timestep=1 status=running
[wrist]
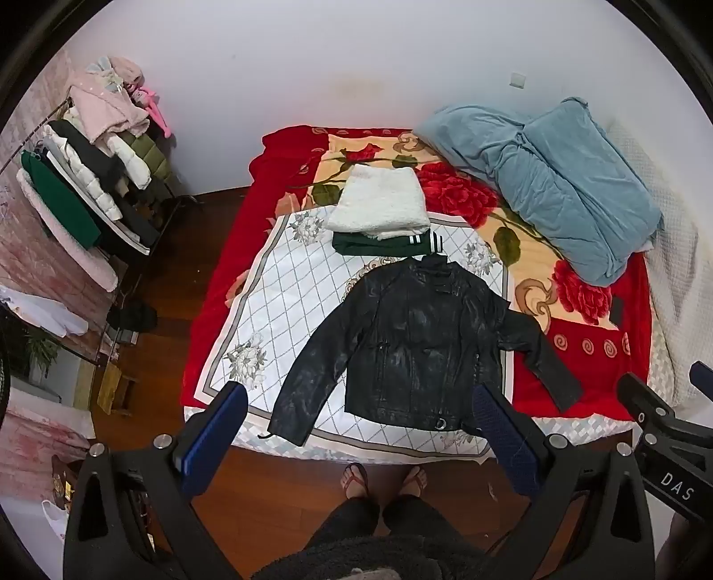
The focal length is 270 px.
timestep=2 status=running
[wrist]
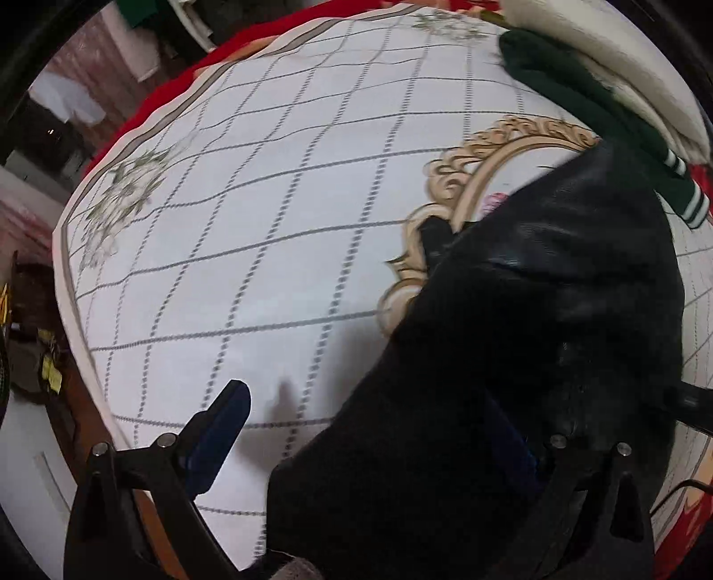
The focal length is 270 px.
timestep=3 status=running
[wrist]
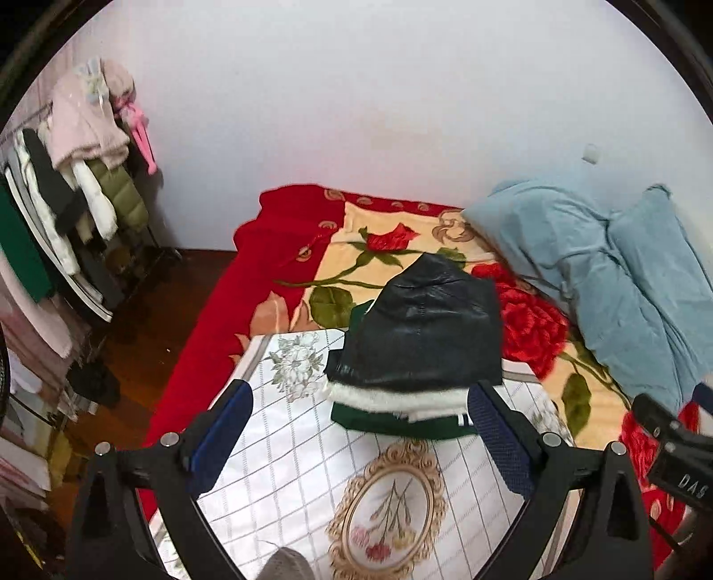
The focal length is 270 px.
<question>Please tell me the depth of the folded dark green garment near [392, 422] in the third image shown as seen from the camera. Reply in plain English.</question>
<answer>Maybe 59.8 cm.</answer>
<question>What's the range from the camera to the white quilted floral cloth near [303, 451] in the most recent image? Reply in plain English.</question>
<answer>I'd estimate 57.5 cm.</answer>
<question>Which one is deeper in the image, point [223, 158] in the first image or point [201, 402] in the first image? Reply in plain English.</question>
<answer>Farther: point [223, 158] in the first image</answer>
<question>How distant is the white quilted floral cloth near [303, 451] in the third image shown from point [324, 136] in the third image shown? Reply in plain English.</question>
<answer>approx 119.3 cm</answer>
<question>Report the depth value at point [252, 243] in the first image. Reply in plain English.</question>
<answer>Around 102.9 cm.</answer>
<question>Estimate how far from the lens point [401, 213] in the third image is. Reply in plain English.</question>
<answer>116.0 cm, roughly.</answer>
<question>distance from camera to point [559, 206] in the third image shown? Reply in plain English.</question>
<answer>Approximately 74.2 cm.</answer>
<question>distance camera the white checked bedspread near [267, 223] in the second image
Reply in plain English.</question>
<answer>About 22.8 cm from the camera.</answer>
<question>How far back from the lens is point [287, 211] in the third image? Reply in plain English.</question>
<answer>Its depth is about 115.6 cm.</answer>
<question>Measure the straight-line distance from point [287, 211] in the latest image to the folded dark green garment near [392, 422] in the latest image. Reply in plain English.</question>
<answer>Straight line: 97.3 cm.</answer>
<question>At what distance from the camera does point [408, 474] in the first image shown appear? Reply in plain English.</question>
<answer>I'd estimate 105.5 cm.</answer>
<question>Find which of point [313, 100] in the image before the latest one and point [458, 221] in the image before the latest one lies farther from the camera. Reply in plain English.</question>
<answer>Point [313, 100] in the image before the latest one is the more distant one.</answer>
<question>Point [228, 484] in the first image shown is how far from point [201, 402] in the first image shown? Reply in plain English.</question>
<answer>Around 67.1 cm, point to point.</answer>
